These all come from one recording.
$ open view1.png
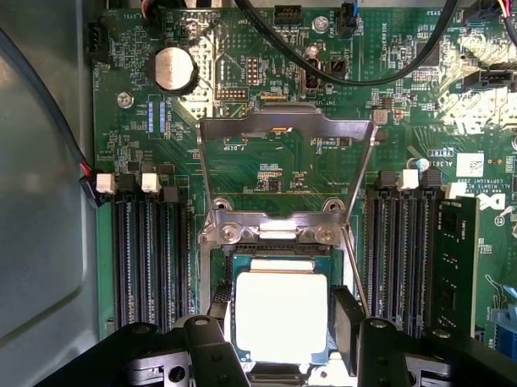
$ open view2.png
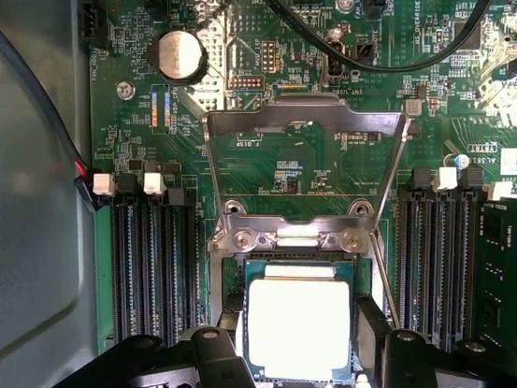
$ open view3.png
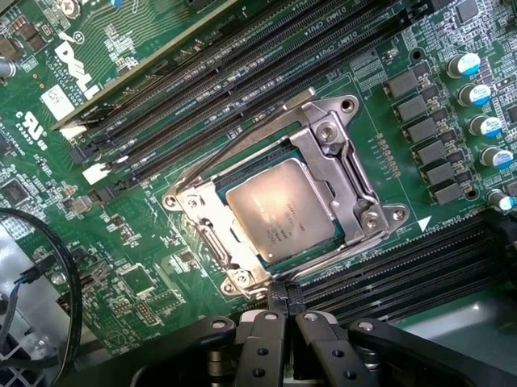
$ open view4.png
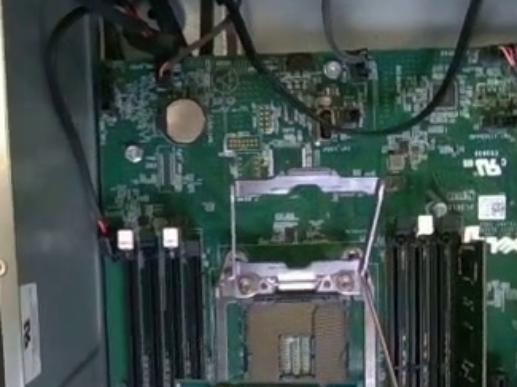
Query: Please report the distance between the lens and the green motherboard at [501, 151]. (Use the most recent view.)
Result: It's 12.1in away.
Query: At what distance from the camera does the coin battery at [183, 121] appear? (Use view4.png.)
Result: Somewhere near 11.6in.
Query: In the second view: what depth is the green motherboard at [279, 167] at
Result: Its depth is about 6.3in.
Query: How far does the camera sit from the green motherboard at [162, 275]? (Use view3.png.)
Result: About 6.9in.
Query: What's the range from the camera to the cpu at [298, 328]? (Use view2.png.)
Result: It's 6.1in away.
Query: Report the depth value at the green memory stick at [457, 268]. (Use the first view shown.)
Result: Roughly 5.7in from the viewpoint.
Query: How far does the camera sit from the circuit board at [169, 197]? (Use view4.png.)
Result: It's 11.8in away.
